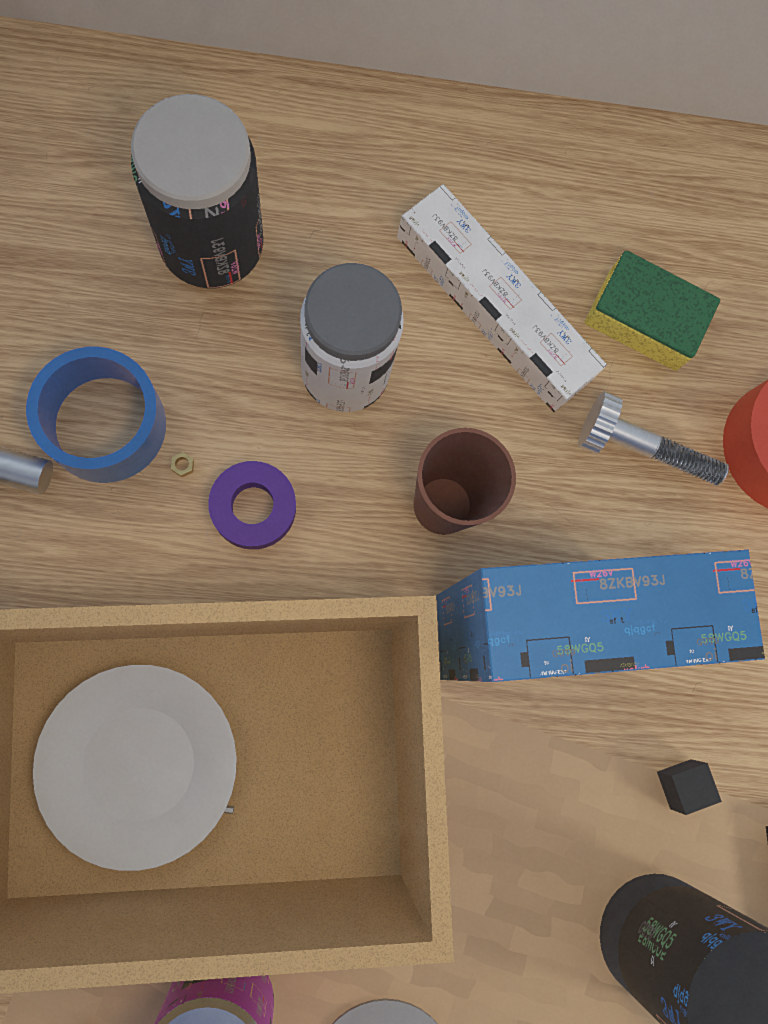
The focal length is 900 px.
closer to camera (point (562, 95) vs the jar at (349, 336)) ... The jar at (349, 336).
estimated depth of the cube at (689, 786) ... 66 cm.
the box at (499, 298) depth (from camera) ... 71 cm.
measured distance the box at (499, 298) to point (241, 140) ... 23 cm.
point (241, 140) z-depth ... 60 cm.
